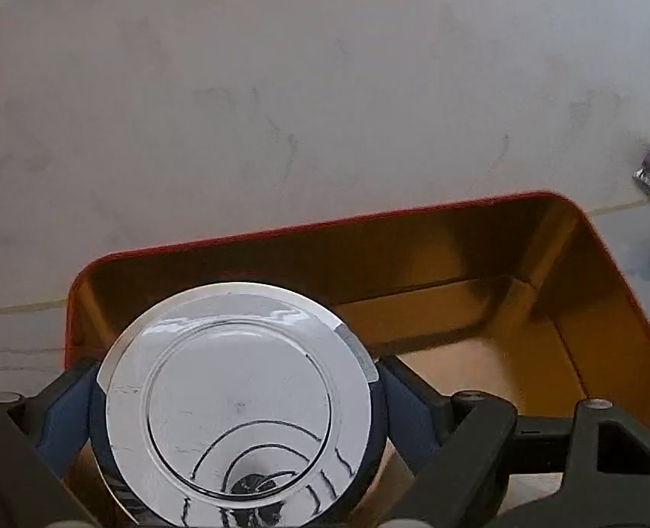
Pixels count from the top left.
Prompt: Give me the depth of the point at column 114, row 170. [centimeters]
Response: 28.2 centimeters.

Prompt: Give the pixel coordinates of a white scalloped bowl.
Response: I don't see a white scalloped bowl.

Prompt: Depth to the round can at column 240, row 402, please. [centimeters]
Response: 13.1 centimeters.

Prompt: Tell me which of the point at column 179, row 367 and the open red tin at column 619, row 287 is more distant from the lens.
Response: The open red tin at column 619, row 287.

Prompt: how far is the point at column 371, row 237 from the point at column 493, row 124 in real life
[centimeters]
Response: 16.9 centimeters.

